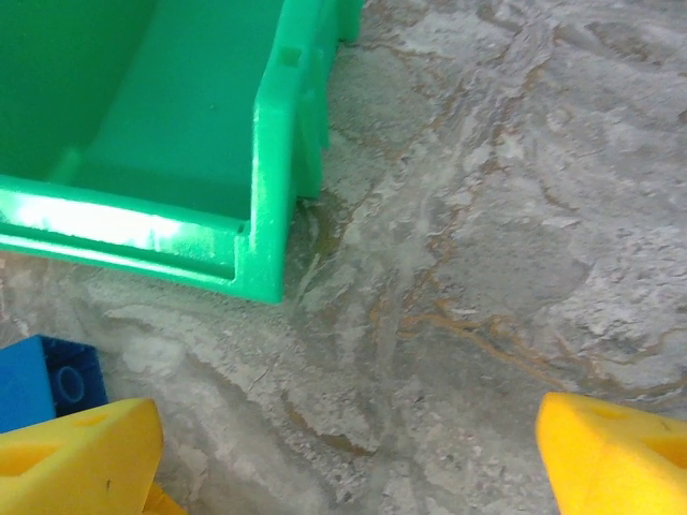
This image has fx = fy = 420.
Which of the image's two halves, left or right, should you print if you want the part of the green bin near 163,122 out of the print?
right
Hooking the small blue plastic brick near 50,376 and towing it leftward across the picture would take it which way, toward the centre or away from the centre?
away from the centre
Which half of the picture (right or left) would you mask so that the part of the green bin near 163,122 stays visible?
right
Is the strip of image to the left of the small blue plastic brick near 50,376 wider than the strip to its right?
no
